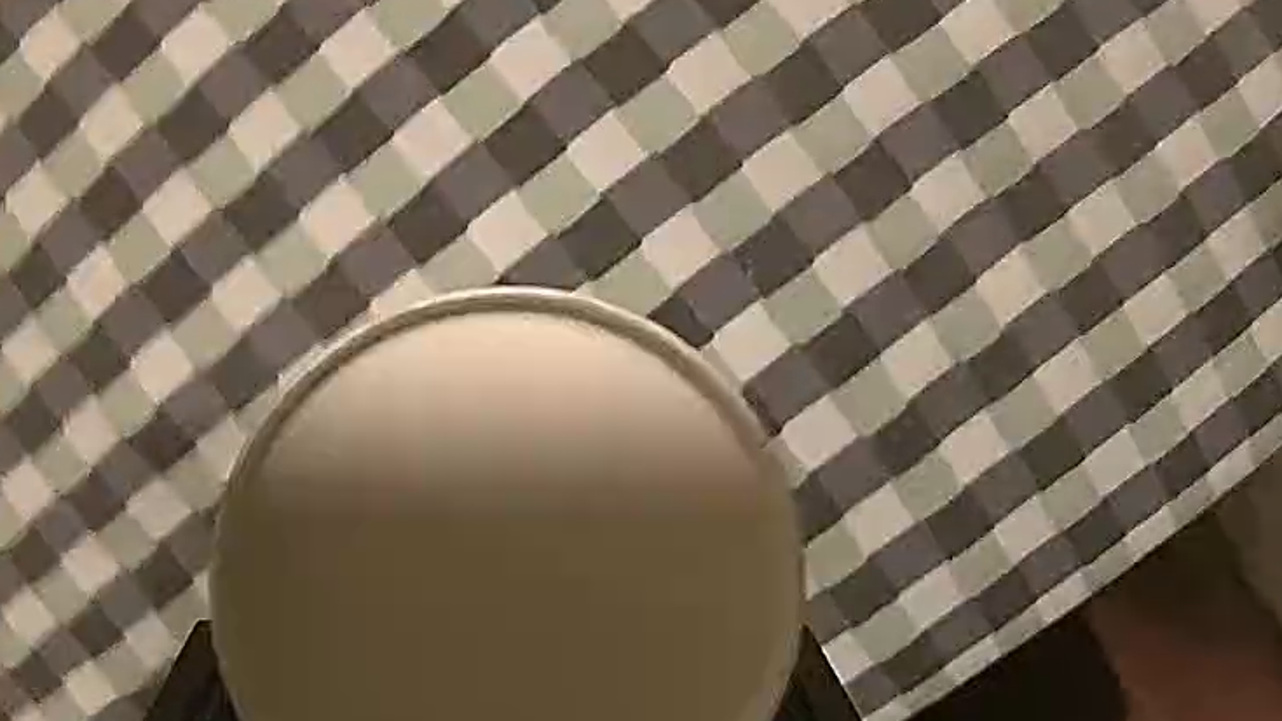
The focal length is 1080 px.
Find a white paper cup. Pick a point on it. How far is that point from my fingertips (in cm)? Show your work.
Where the fingertips would meet: at (493, 655), depth ≈ 13.1 cm
White paper cup: at (510, 554), depth ≈ 9.0 cm
Ahead = object depth - fingertip depth = 9.0 - 13.1 = -4.1 cm
Right of the fingertips ≈ 0.1 cm
Down from the fingertips ≈ -2.0 cm
Distance = √(ahead² + right² + down²) = √((-4.1)² + 0.1² + (-2.0)²) = 4.6 cm
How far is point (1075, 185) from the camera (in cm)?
14.4
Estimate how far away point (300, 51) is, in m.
0.155
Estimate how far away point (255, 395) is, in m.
0.169
